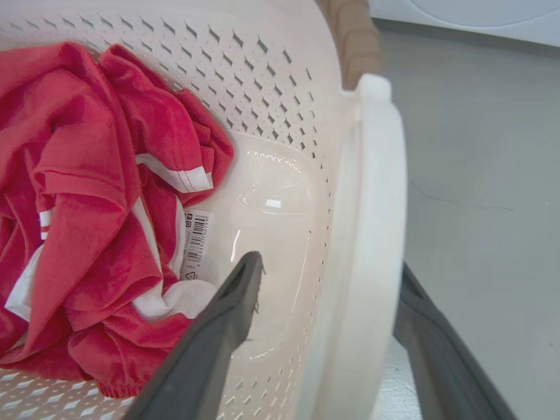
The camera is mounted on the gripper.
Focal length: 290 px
As the crow flies, the surface at <549, 185> to the large white appliance at pixel <525, 18> is 109 millimetres.
The direct distance between the surface at <547, 42> and the surface at <44, 355> works out to 372 millimetres.
From the viewpoint of this photo, the large white appliance at pixel <525, 18> is 151 millimetres away.
The actual distance between the surface at <509, 342> and the surface at <443, 23> is close to 218 millimetres.
Measured point to point, the surface at <120, 261> and the surface at <459, 188> are 220 millimetres apart.
